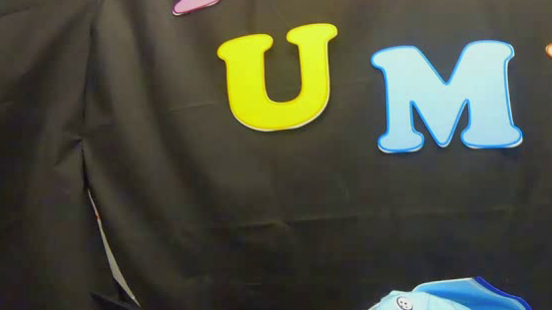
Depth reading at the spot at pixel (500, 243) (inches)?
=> roughly 25.3 inches
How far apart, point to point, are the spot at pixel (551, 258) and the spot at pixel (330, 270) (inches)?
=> roughly 24.5 inches
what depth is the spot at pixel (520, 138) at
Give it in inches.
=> roughly 24.5 inches
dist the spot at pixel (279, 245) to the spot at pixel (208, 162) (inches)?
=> roughly 13.2 inches
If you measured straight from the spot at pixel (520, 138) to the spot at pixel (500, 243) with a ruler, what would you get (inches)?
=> roughly 12.5 inches
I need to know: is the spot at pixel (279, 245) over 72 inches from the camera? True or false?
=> false
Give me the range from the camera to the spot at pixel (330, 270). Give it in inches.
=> roughly 33.5 inches
